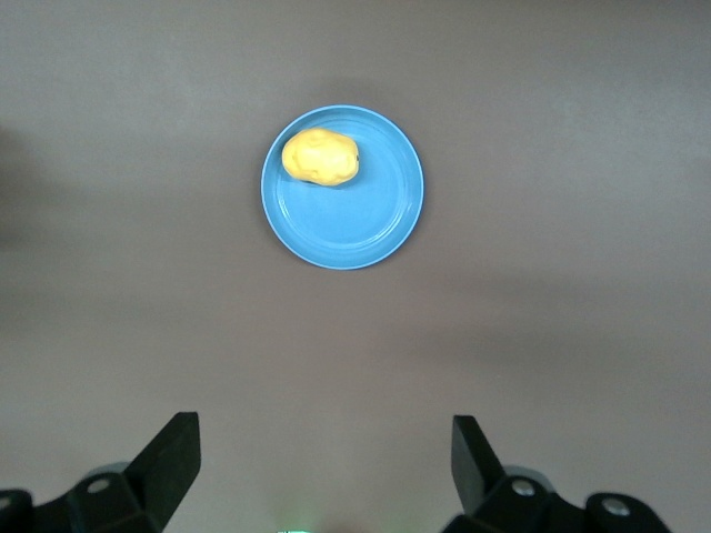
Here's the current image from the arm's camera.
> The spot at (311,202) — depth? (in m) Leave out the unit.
0.550
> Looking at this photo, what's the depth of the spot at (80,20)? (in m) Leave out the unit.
0.512
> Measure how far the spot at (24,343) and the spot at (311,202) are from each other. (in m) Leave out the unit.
0.455
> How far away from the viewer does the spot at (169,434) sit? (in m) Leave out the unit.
0.131
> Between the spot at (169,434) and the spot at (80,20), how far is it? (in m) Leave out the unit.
0.585
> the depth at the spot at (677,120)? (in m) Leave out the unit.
0.529
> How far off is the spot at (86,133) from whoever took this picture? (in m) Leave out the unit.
0.539
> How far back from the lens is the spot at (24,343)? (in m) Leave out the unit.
0.600
